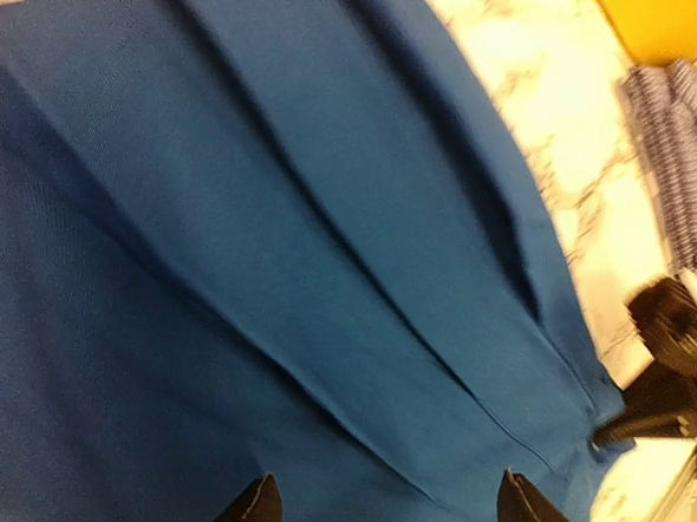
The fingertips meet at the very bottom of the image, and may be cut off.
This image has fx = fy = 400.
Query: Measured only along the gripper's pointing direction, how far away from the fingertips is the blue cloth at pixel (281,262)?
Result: 74 mm
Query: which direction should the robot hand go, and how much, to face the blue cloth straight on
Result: Left 40 mm, up 36 mm
